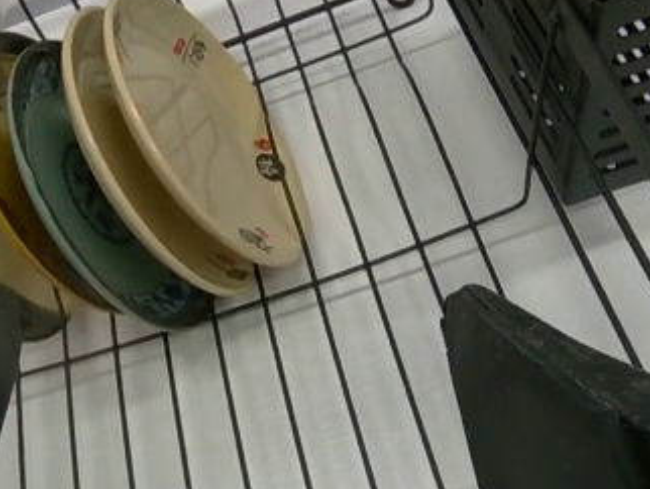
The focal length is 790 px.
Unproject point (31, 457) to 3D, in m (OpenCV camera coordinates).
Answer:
(-0.147, 0.106, 0.386)

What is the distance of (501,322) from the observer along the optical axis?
0.401 feet

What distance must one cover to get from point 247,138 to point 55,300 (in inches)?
5.22

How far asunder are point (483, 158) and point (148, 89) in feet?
0.57

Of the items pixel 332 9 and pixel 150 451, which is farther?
pixel 332 9

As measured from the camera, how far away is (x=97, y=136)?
0.978 feet

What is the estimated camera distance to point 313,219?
418 mm

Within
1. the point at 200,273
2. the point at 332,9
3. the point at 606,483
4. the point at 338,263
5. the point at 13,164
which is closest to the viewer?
the point at 606,483

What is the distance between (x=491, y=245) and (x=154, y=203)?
0.552 ft

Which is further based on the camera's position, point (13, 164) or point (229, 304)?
point (229, 304)

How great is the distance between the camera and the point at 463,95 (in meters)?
0.43

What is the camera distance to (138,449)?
0.38m

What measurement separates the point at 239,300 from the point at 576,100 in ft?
0.64

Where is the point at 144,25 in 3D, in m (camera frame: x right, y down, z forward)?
(-0.087, -0.106, 0.371)

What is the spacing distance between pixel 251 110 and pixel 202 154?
0.07 m

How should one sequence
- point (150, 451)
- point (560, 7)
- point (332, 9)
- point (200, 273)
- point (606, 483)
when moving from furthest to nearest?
1. point (332, 9)
2. point (150, 451)
3. point (200, 273)
4. point (560, 7)
5. point (606, 483)

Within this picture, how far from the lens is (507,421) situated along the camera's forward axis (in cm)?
11.8

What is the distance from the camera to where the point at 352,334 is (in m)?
0.38

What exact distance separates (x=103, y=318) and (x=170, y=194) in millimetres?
118

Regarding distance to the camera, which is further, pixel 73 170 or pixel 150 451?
pixel 150 451

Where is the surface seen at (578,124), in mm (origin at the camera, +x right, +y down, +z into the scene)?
(92, -44, 296)

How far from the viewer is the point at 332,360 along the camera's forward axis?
38.0 cm

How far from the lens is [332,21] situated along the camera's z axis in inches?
18.62
